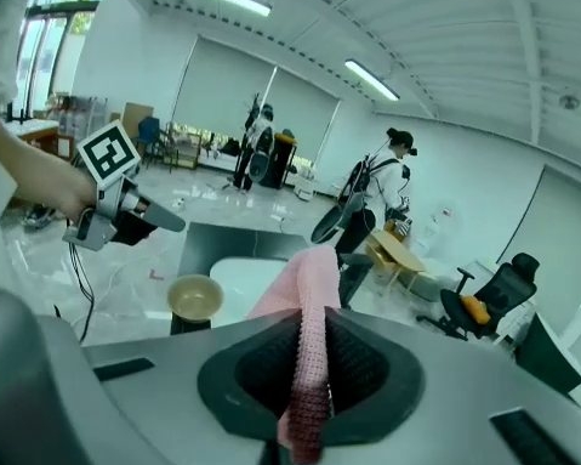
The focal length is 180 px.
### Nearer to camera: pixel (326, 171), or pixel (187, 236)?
Pixel (187, 236)

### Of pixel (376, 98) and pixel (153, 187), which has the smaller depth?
Pixel (153, 187)

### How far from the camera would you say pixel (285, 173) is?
3.96 meters

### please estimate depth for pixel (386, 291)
1.95 meters

